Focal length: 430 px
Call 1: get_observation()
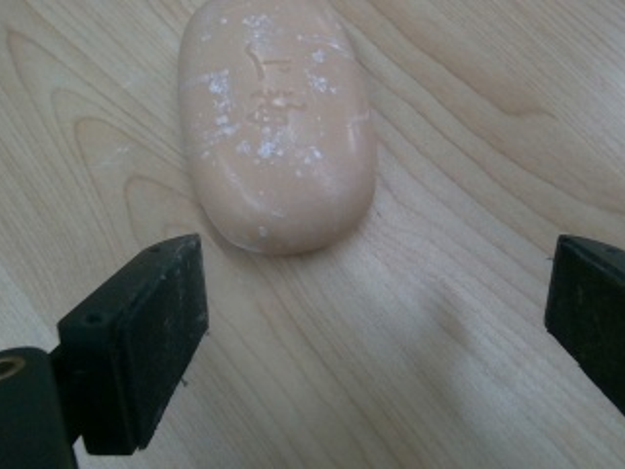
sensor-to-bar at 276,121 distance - 12 cm.
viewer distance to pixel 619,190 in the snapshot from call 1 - 14 cm.
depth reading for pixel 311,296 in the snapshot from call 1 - 13 cm.
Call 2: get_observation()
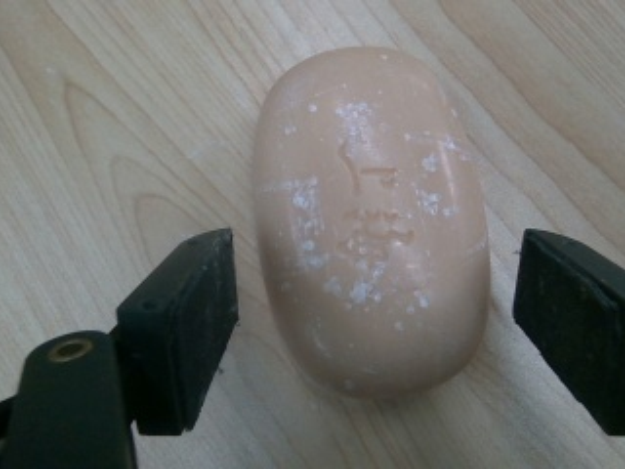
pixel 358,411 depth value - 12 cm.
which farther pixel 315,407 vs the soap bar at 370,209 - Pixel 315,407.
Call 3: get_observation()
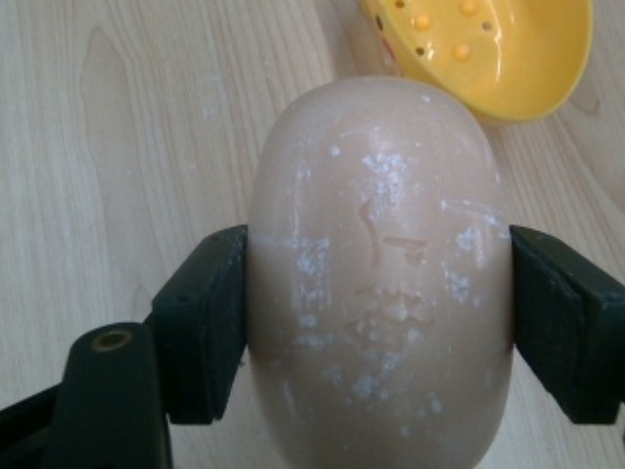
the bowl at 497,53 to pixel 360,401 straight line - 15 cm.
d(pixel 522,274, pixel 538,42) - 12 cm.
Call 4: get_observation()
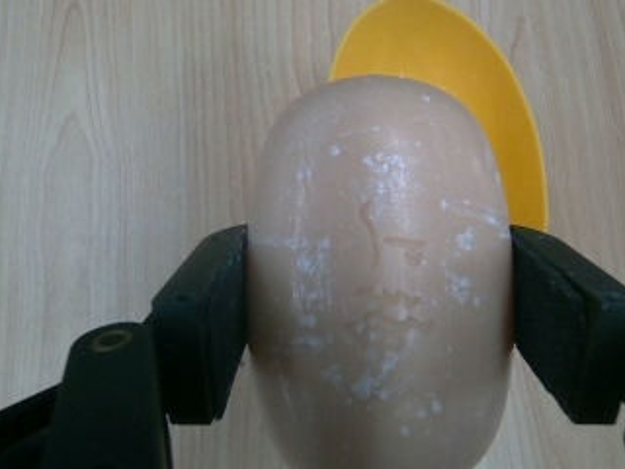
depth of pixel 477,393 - 8 cm.
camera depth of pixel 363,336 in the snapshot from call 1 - 13 cm.
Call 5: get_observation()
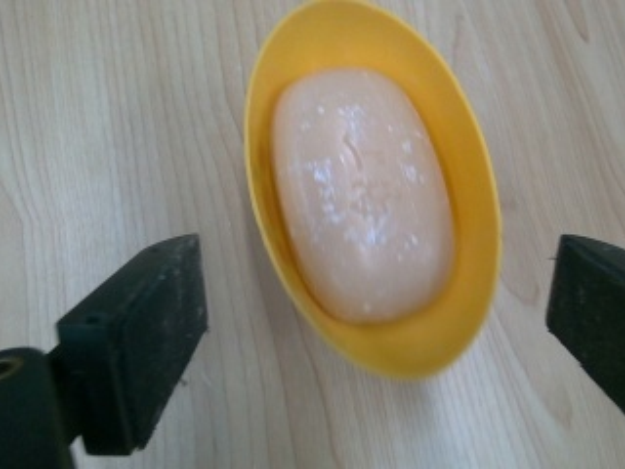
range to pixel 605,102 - 19 cm.
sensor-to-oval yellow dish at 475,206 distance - 13 cm.
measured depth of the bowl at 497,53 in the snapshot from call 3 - 17 cm.
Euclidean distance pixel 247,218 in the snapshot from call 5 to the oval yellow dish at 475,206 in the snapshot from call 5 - 10 cm.
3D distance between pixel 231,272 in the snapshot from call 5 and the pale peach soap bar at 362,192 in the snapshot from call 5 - 8 cm.
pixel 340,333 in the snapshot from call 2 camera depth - 10 cm.
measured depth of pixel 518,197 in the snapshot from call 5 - 18 cm.
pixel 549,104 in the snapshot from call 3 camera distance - 14 cm.
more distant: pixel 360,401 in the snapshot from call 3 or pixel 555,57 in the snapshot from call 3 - Pixel 555,57 in the snapshot from call 3.
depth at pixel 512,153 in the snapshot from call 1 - 14 cm.
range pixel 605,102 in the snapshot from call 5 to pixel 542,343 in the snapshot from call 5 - 12 cm.
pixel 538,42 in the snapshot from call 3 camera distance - 16 cm.
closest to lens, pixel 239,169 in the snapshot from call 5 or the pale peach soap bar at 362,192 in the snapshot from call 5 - The pale peach soap bar at 362,192 in the snapshot from call 5.
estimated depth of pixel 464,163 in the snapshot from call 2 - 10 cm.
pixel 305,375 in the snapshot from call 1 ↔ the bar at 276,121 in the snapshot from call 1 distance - 8 cm.
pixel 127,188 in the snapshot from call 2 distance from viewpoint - 14 cm.
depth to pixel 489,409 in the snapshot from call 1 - 12 cm.
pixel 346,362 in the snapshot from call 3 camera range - 8 cm.
